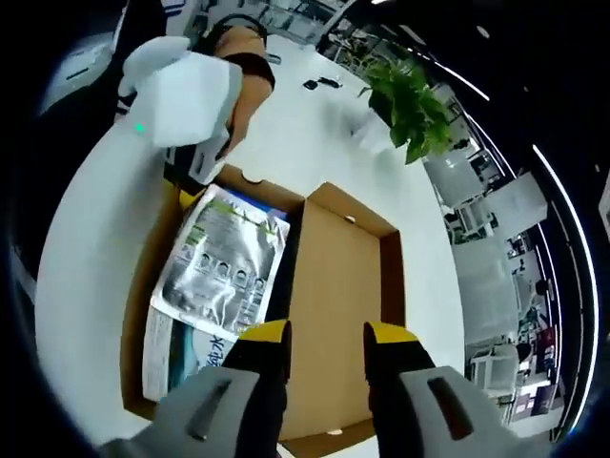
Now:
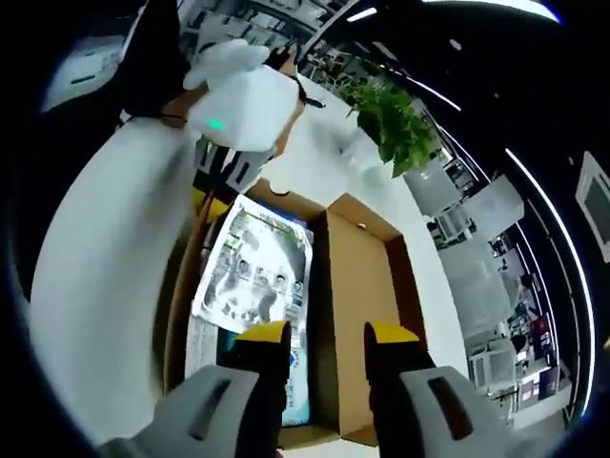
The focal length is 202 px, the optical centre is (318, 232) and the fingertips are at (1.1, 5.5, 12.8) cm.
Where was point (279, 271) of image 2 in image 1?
[241, 265]
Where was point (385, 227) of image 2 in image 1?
[377, 221]
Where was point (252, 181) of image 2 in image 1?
[212, 172]
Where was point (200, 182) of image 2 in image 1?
[169, 174]
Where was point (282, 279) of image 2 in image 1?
[243, 274]
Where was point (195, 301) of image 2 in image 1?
[154, 293]
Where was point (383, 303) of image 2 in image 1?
[366, 304]
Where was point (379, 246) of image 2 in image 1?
[373, 242]
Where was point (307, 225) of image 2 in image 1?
[285, 216]
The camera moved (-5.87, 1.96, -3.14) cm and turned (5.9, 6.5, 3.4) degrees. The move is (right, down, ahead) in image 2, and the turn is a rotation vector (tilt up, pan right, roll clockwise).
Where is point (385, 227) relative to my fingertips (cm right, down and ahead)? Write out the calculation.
Match in image 1: (377, 221)
Lens distortion: small
With the camera's turn undone = (377, 221) rotated by (-5.9, -6.5, -3.4) degrees = (353, 239)
Disparity in x = 353 - 385 = -32 px
Pixels from centre = 353 - 318 = 35 px
Depth = (focal length · move right - pixels from centre · move ahead) / disparity = (202 · (-5.87) - 35 · (-3.14)) / (-32) = (-1185.74 - (-109.9)) / (-32) = -1075.84 / (-32) = 33.6 cm
Right of the camera ≈ 11.6 cm
Down from the camera ≈ -0.9 cm
Offset = (right, down, depth) - fingertips = (11.6, -0.9, 33.6) - (1.1, 5.5, 12.8) = (10.5, -6.4, 20.8) cm
Would the fingertips close on that exact spot? no
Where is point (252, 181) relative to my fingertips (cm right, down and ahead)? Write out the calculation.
Match in image 1: (212, 172)
Lens distortion: too large to triangulate
Depth by eye ≈ 19.5 cm
Right of the camera ≈ -6.8 cm
Down from the camera ≈ -5.3 cm
Offset = (right, down, depth) - fingertips = (-6.8, -5.3, 19.5) - (1.1, 5.5, 12.8) = (-7.9, -10.8, 6.7) cm
Would the fingertips close on that exact spot? no
